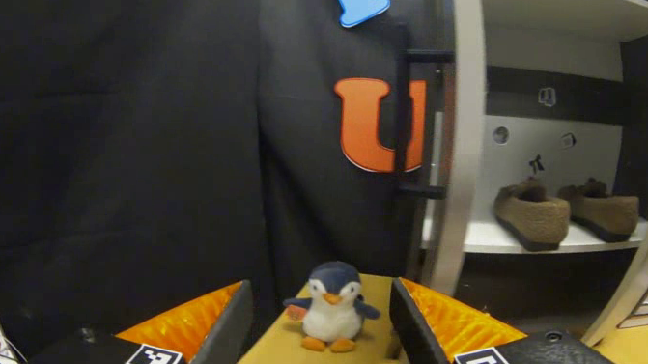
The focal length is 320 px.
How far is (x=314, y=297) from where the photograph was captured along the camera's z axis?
0.61 m

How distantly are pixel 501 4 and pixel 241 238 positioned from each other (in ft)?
3.19

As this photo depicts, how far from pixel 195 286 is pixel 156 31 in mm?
795

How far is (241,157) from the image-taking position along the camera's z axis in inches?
35.71

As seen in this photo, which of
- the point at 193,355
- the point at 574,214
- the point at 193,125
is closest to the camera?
the point at 193,355

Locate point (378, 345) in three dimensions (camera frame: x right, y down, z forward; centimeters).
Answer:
(11.6, 42.4, 60.4)

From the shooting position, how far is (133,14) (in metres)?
0.53

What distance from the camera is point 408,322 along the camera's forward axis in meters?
0.12

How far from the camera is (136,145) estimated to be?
631 mm

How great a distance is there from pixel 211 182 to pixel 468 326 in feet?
2.68

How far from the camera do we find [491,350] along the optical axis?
0.230 ft

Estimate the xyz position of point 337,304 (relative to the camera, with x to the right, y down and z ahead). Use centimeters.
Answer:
(2.6, 28.8, 59.2)

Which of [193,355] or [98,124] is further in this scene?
[98,124]

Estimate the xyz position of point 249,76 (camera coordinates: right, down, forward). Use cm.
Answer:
(-23.3, -36.3, 88.1)

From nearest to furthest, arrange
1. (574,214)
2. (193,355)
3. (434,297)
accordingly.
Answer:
(193,355) < (434,297) < (574,214)

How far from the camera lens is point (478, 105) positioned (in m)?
0.14

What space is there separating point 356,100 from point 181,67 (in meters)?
0.51

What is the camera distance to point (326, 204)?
977 millimetres

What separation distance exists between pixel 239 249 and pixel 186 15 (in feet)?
2.60

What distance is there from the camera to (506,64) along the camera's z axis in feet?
1.83

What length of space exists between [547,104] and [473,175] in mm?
619

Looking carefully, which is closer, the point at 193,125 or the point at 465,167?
the point at 465,167

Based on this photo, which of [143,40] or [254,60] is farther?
[254,60]
